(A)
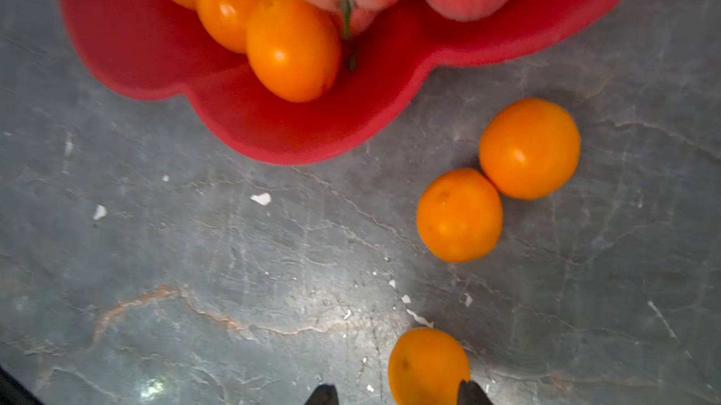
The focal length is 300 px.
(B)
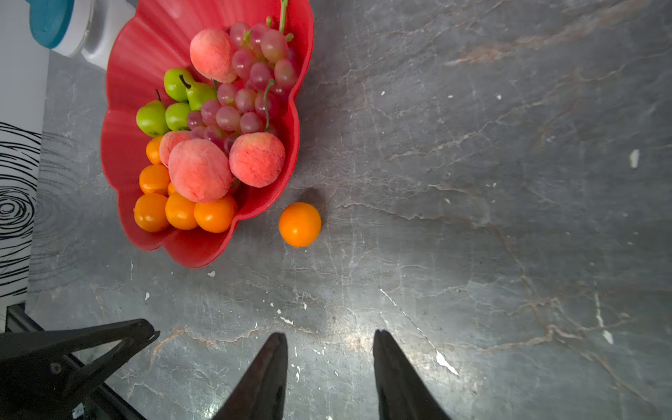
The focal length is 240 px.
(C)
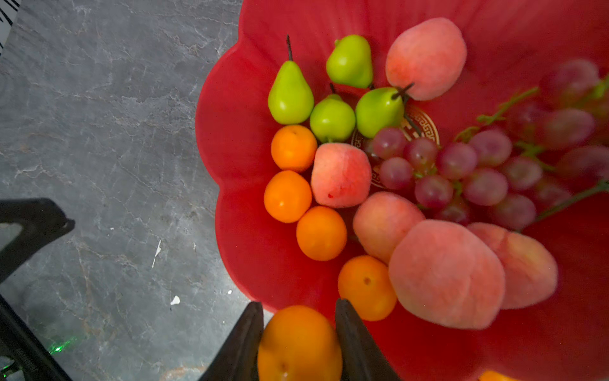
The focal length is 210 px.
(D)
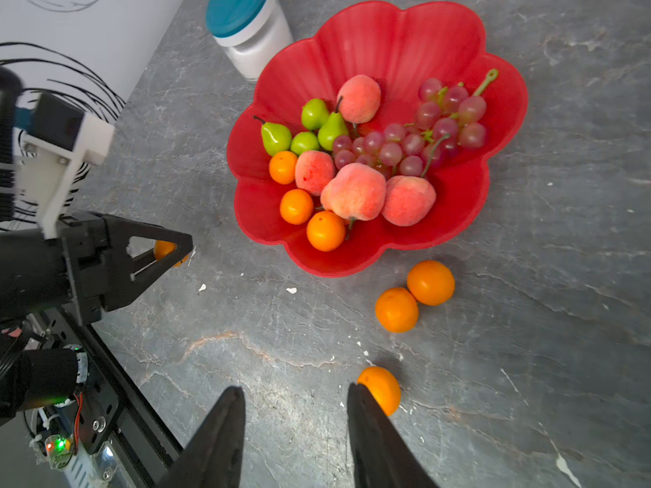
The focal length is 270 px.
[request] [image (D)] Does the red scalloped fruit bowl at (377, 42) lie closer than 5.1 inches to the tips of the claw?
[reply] Nope
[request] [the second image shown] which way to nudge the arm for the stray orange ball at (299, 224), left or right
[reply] left
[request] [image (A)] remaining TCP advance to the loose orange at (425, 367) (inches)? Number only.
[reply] 0.6
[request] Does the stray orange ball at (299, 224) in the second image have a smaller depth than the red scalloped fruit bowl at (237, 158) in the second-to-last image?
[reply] Nope
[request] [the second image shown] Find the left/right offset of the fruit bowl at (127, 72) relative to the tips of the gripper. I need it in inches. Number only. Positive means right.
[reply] -8.3
